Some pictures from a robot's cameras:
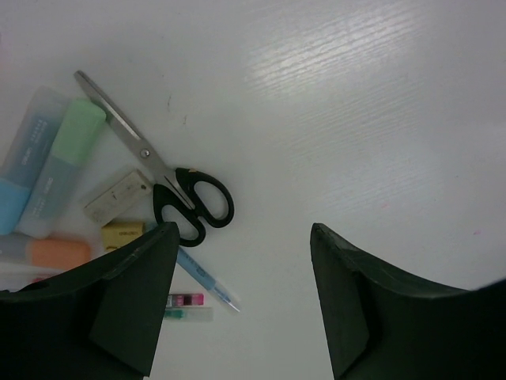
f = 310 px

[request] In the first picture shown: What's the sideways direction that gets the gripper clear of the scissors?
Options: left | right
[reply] right
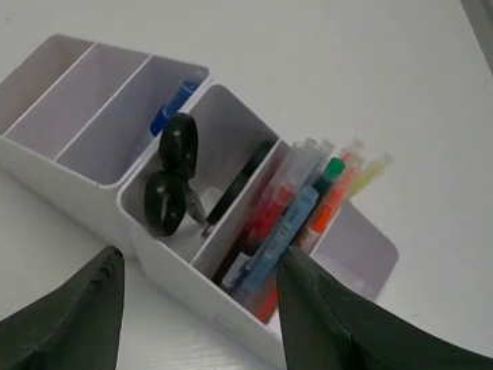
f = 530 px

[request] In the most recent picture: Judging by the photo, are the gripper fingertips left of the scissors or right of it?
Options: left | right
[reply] right
